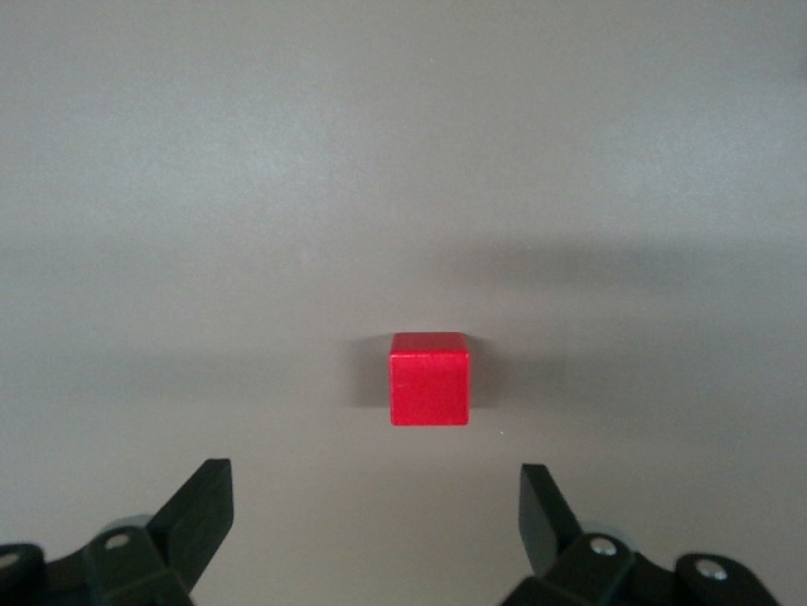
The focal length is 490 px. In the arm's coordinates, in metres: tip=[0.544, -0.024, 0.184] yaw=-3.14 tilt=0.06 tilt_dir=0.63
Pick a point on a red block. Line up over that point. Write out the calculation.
Red block: pixel (430, 362)
Spot straight below the gripper: (402, 380)
Error right in the picture ≈ 0.018 m
Error up in the picture ≈ 0.011 m
Picture right, in the arm's axes = (cos(yaw), sin(yaw)) = (cos(-3.14), sin(-3.14)) = (-1.000, -0.002)
Picture up, in the arm's axes = (-sin(yaw), cos(yaw)) = (0.002, -1.000)
Move = error right · picture right + error up · picture up = 0.018 · (-1.000, -0.002) + 0.011 · (0.002, -1.000) = (-0.018, -0.011) m
Goal = tip + move = (0.544, -0.024) + (-0.018, -0.011) = (0.526, -0.035) m
Length of the move = √((-0.018)² + (-0.011)²) = 0.021 m
Lined up to begin with (within 0.02 m)? 0.021 ≥ 0.02, so no
